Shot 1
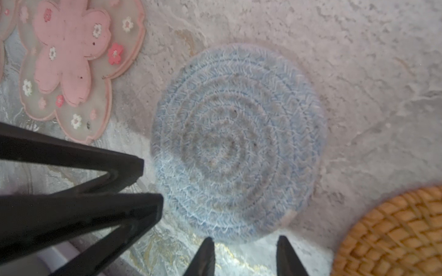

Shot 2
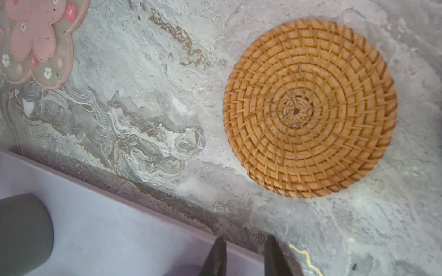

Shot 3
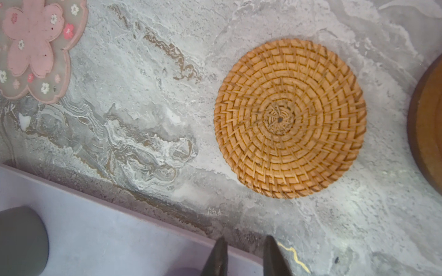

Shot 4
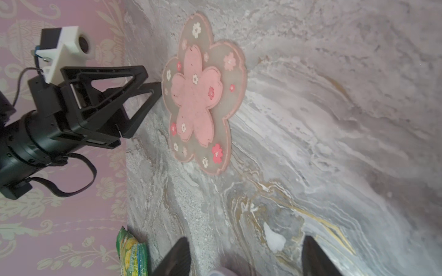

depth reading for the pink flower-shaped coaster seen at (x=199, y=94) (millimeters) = 219
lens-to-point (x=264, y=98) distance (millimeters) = 152
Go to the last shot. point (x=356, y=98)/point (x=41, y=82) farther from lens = point (x=41, y=82)
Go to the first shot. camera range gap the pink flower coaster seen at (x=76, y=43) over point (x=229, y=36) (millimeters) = 62
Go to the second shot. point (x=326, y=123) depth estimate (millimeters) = 123
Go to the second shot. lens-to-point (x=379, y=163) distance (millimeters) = 116
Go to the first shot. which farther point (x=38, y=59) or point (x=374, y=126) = point (x=38, y=59)
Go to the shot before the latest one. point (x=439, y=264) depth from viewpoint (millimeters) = 115
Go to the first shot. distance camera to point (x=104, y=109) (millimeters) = 169
